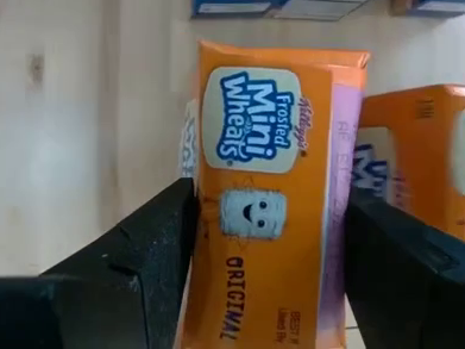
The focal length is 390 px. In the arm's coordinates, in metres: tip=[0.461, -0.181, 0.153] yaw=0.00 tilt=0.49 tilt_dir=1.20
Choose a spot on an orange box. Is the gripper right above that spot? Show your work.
Orange box: at (263, 217)
Going straight down, the gripper lands at: (270, 196)
Error right in the picture ≈ -0.009 m
Error up in the picture ≈ -0.002 m
Picture right, in the arm's axes = (cos(yaw), sin(yaw)) = (cos(0.00), sin(0.00)) = (1.000, 0.000)
Picture up, in the arm's axes = (-sin(yaw), cos(yaw)) = (0.000, 1.000)
Move = error right × picture right + error up × picture up = -0.009 × (1.000, 0.000) + (-0.002) × (0.000, 1.000) = (-0.009, -0.002) m
Goal = tip + move = (0.461, -0.181) + (-0.009, -0.002) = (0.452, -0.183) m
Distance to move = √((-0.009)² + (-0.002)²) = 0.009 m
Lined up (within 0.02 m)? 0.009 < 0.02, so yes
